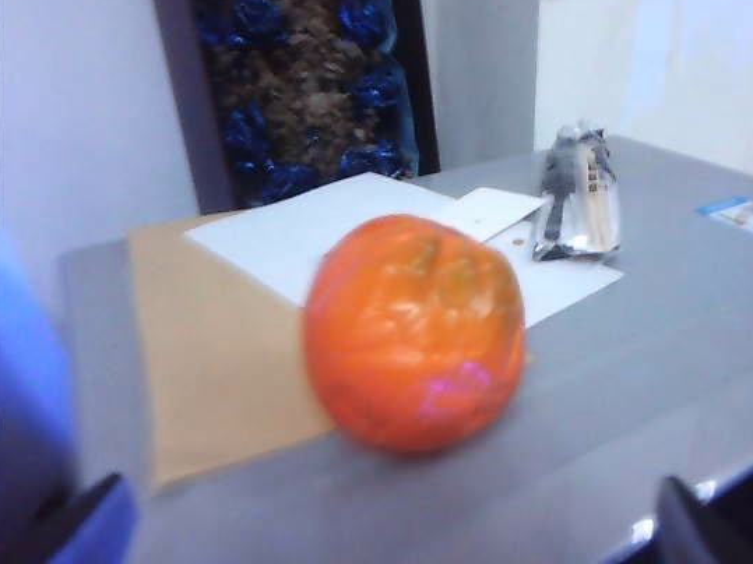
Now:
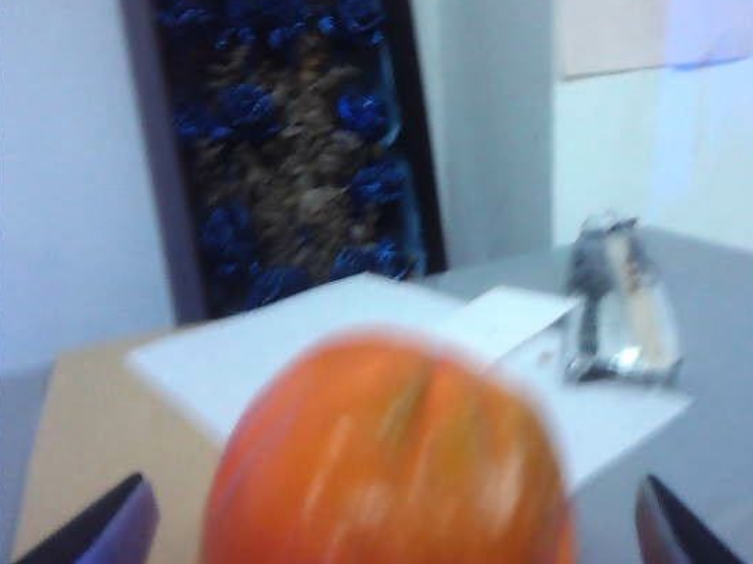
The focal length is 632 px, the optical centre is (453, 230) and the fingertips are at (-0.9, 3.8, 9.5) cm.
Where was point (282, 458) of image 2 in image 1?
[353, 291]
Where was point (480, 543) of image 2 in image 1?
[469, 333]
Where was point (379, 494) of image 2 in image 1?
[411, 307]
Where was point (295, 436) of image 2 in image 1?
[360, 279]
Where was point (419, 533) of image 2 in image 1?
[434, 328]
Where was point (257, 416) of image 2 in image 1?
[331, 263]
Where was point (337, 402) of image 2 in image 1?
[383, 254]
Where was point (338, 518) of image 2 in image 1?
[387, 320]
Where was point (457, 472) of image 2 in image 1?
[456, 294]
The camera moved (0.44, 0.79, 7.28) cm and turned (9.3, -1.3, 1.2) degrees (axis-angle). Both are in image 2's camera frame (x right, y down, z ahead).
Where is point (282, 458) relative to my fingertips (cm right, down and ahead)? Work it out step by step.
In image 1: (353, 291)
Lens distortion: small
With the camera's turn undone = (353, 291) rotated by (-9.3, 1.3, -1.2) degrees = (367, 399)
Disparity in x = 367 − 282 = 85 px
Pixels from centre = 367 − 453 = -86 px
Depth = (focal length × move right − pixels from centre × move ahead) ÷ disparity = (632 × 0.44 − (-86) × 7.28) ÷ 85 = (278.08 − (-626.08)) ÷ 85 = 904.16 ÷ 85 = 10.6 cm
Right of the camera = (x − centre x) × depth ÷ focal length = (282 − 453) × 10.6 ÷ 632 = -2.9 cm
Down from the camera = (y − centre y) × depth ÷ focal length = (458 − 230) × 10.6 ÷ 632 = 3.8 cm
From the fingertips = (right, down, depth) − fingertips = (-2.9, 3.8, 10.6) − (-0.9, 3.8, 9.5) = (-2.0, 0.0, 1.1) cm
Would the fingertips close on that exact spot? maybe
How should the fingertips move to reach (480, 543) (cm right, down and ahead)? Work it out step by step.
In image 1: (469, 333)
Lens distortion: small
With the camera's turn undone = (469, 333) rotated by (-9.3, 1.3, -1.2) degrees = (488, 442)
Disparity in y = 442 − 543 = -101 px
Pixels from centre = 442 − 230 = 212 px
Depth = (focal length × move down − pixels from centre × move ahead) ÷ disparity = (632 × 0.79 − 212 × 7.28) ÷ (-101) = (499.28 − 1543.36) ÷ (-101) = -1044.08 ÷ (-101) = 10.3 cm
Right of the camera = (x − centre x) × depth ÷ focal length = (480 − 453) × 10.3 ÷ 632 = 0.4 cm
Down from the camera = (y − centre y) × depth ÷ focal length = (543 − 230) × 10.3 ÷ 632 = 5.1 cm
From the fingertips = (right, down, depth) − fingertips = (0.4, 5.1, 10.3) − (-0.9, 3.8, 9.5) = (1.3, 1.3, 0.8) cm
Would the fingertips close on that exact spot? maybe
